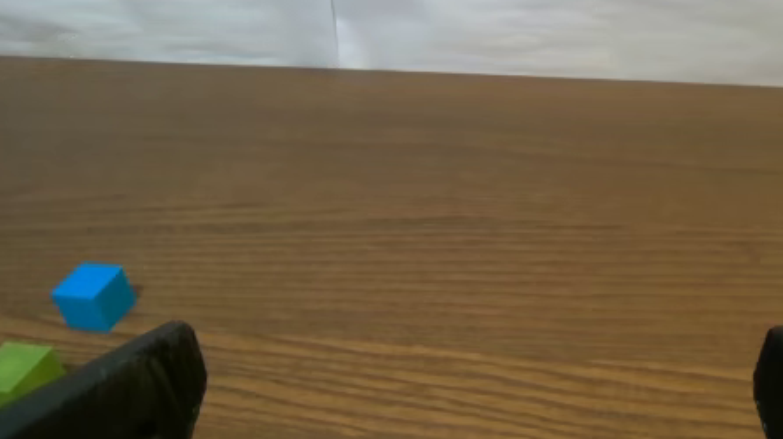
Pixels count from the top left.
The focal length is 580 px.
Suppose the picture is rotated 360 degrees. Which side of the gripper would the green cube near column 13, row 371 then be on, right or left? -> left
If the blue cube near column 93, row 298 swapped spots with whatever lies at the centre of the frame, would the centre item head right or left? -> left
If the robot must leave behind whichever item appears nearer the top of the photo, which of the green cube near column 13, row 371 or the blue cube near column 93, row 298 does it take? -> the green cube
